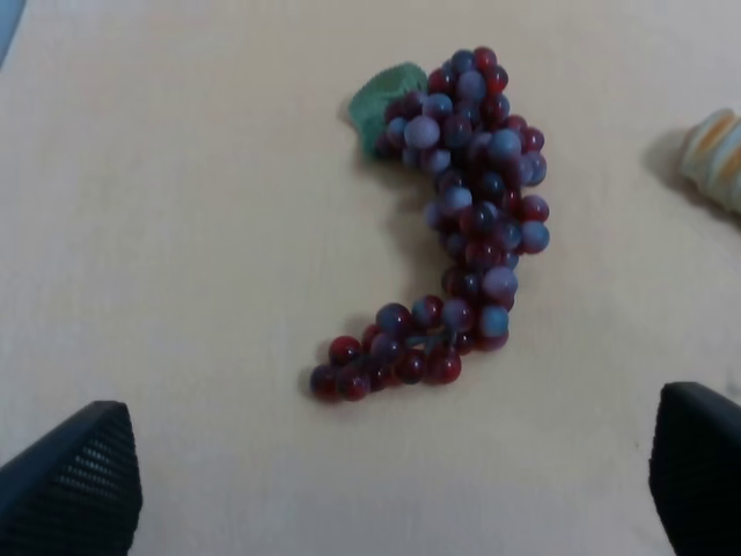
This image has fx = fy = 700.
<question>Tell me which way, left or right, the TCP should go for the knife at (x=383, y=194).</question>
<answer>I don't see the knife anywhere in the frame.</answer>
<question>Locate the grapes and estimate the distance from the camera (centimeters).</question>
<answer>(x=463, y=221), 38.0 cm</answer>
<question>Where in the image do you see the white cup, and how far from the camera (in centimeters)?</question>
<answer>This image doesn't seem to have a white cup in it.</answer>
